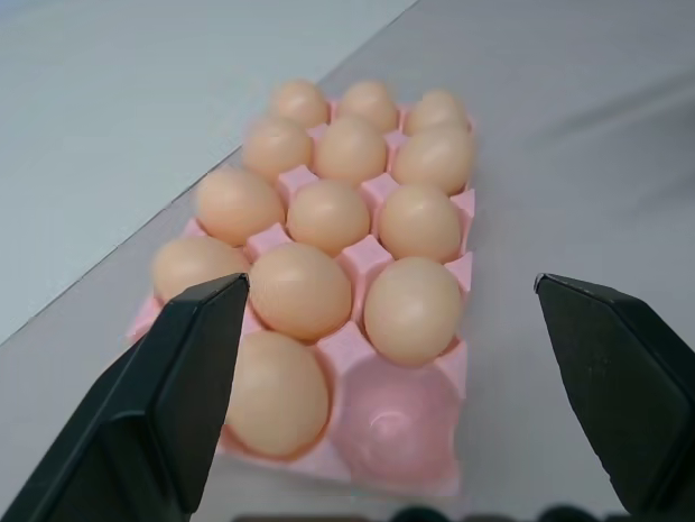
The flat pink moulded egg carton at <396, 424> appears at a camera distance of 16.1 centimetres.
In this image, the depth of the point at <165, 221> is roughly 26.9 centimetres.
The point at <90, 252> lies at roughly 25.3 centimetres from the camera.
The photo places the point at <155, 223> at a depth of 26.8 centimetres.
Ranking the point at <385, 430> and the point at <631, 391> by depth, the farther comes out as the point at <385, 430>.
